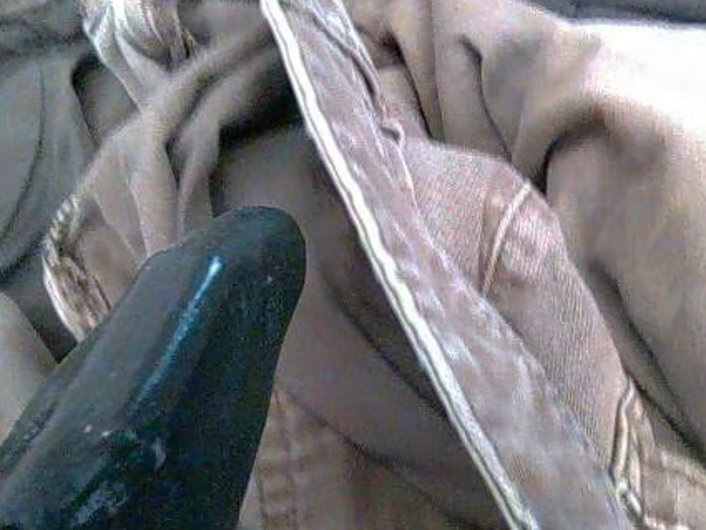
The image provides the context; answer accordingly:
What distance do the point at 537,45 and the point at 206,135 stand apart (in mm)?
90

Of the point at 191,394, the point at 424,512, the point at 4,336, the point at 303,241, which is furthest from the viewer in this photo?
the point at 4,336

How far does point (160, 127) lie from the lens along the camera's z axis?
5.28 inches

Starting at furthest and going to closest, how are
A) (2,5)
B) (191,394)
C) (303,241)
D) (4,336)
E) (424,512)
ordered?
(2,5)
(4,336)
(424,512)
(303,241)
(191,394)

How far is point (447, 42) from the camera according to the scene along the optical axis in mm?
192

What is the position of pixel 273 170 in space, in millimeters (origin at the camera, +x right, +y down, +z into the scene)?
(-16, -19, 135)

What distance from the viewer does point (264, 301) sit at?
0.085 meters

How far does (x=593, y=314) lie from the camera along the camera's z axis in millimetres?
125

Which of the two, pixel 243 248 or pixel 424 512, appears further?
pixel 424 512

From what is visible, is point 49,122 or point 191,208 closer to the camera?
point 191,208

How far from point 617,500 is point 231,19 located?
0.421ft

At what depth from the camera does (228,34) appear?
15.1cm

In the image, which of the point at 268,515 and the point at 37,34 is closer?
the point at 268,515

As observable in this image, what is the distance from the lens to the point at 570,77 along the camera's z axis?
6.14 inches

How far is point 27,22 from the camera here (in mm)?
214

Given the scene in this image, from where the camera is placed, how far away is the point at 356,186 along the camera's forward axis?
9.7cm

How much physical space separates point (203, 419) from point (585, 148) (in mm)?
115

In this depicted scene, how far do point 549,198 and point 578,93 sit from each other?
25 mm

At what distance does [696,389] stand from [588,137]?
0.061 m

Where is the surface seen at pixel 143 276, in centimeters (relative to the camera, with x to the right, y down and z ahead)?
(-2.3, 0.1, 7.6)

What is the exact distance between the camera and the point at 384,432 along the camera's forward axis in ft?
0.405

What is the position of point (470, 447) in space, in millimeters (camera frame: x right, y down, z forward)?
(15, 24, 86)
